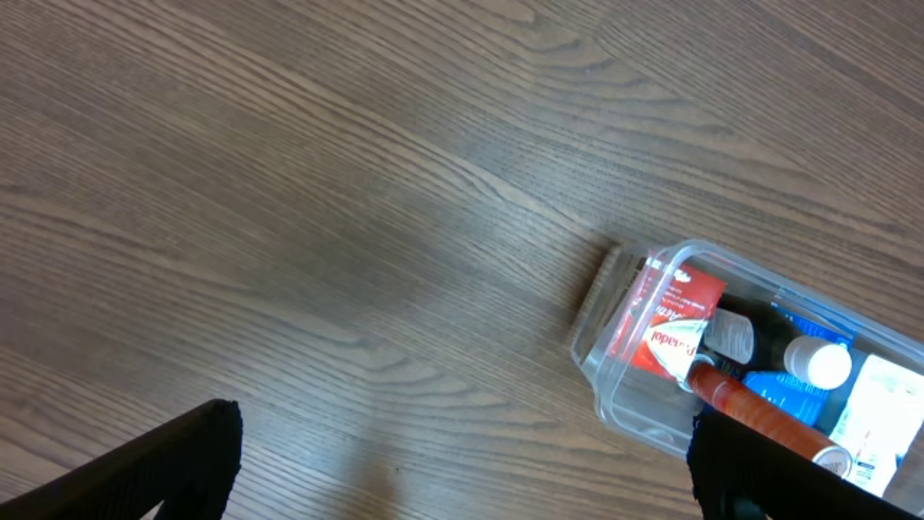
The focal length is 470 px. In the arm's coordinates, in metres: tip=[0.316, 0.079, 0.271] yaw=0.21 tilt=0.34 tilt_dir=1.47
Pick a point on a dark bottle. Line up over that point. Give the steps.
Dark bottle: at (752, 334)
Spot straight below the gripper: (424, 258)
Gap right in the image: about 0.232 m
Gap up in the image: about -0.046 m
Image right, in the arm's axes = (cos(yaw), sin(yaw)) = (cos(0.21), sin(0.21)) = (0.978, 0.208)
Image up, in the arm's axes = (-sin(yaw), cos(yaw)) = (-0.208, 0.978)
Move = gap right * image right + gap up * image up = 0.232 * (0.978, 0.208) + (-0.046) * (-0.208, 0.978) = (0.236, 0.003) m
New position = tip + move = (0.316, 0.079) + (0.236, 0.003) = (0.552, 0.082) m
Distance to move = sqrt(0.236^2 + 0.003^2) = 0.236 m
Lined up already (within 0.02 m)? 0.236 >= 0.02, so no
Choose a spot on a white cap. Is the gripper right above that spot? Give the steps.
White cap: at (816, 358)
Spot straight below the gripper: (424, 258)
Gap right in the image: about 0.239 m
Gap up in the image: about -0.049 m
Image right, in the arm's axes = (cos(yaw), sin(yaw)) = (cos(0.21), sin(0.21)) = (0.978, 0.208)
Image up, in the arm's axes = (-sin(yaw), cos(yaw)) = (-0.208, 0.978)
Move = gap right * image right + gap up * image up = 0.239 * (0.978, 0.208) + (-0.049) * (-0.208, 0.978) = (0.244, 0.002) m
New position = tip + move = (0.316, 0.079) + (0.244, 0.002) = (0.560, 0.081) m
Distance to move = sqrt(0.244^2 + 0.002^2) = 0.244 m
Lined up (within 0.02 m)? 0.244 >= 0.02, so no
